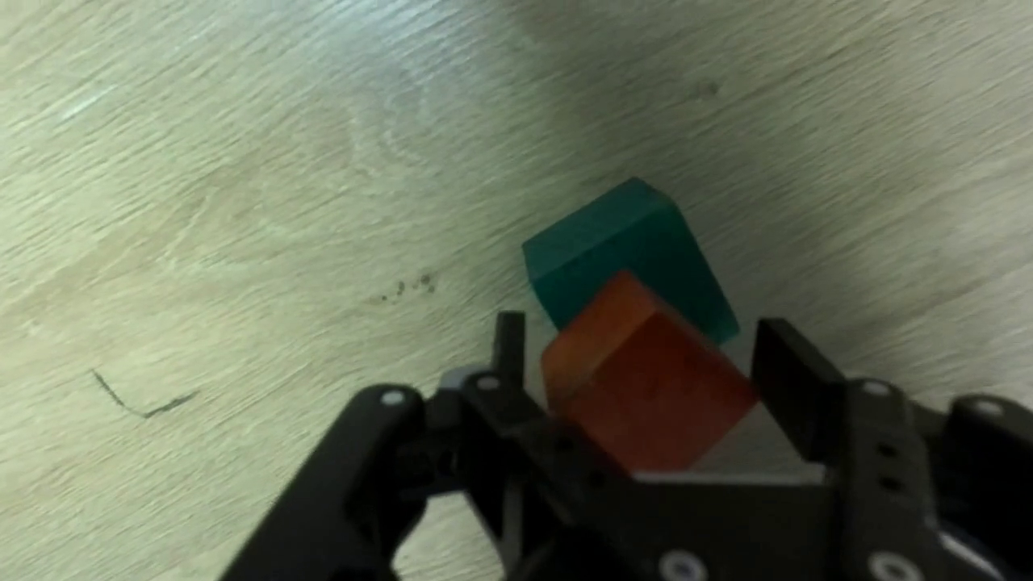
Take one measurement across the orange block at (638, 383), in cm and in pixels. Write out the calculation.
Real size ≈ 5.1 cm
Opposite edges: (572, 321), (708, 449)
Size in the image = sqrt((708 - 572)^2 + (449 - 321)^2) = 187 px
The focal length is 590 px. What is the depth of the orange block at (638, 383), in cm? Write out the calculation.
Distance = focal length * real size / size in the image = 590 * 5.1 / 187 = 16.1 cm
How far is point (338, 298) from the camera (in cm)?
23.6
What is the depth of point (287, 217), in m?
0.22
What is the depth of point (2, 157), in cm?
21.3
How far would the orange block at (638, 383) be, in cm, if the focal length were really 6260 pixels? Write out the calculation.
Distance = focal length * real size / size in the image = 6260 * 5.1 / 187 = 170.7 cm
